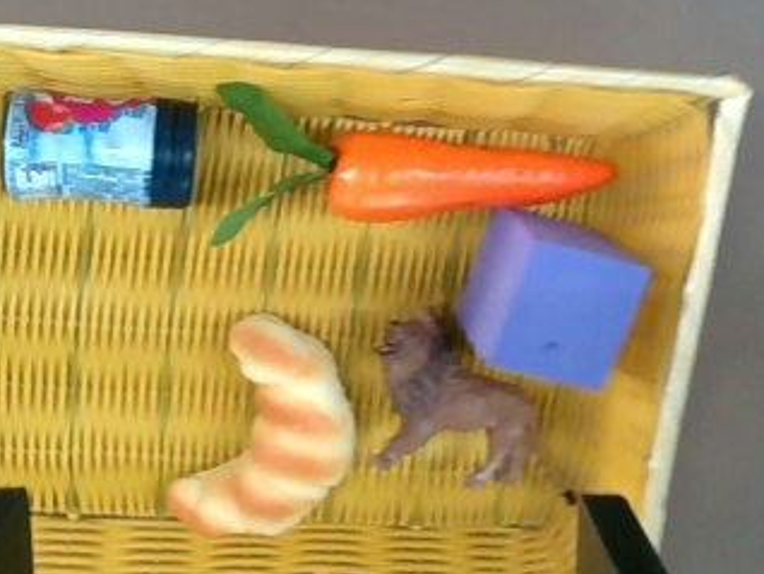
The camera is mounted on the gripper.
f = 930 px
<question>Which direction, right or left, must x grow across the image so that the carrot gets a larger x than the striped croissant?</question>
<answer>right</answer>
<question>If a cover slid in from the right edge of the image, would the carrot be hidden before or after the striped croissant?</question>
<answer>before</answer>
<question>Moving the yellow basket seen at (251, 49) the greatest distance sideways to touch a side border, which border, left or right, would it touch?</question>
<answer>right</answer>
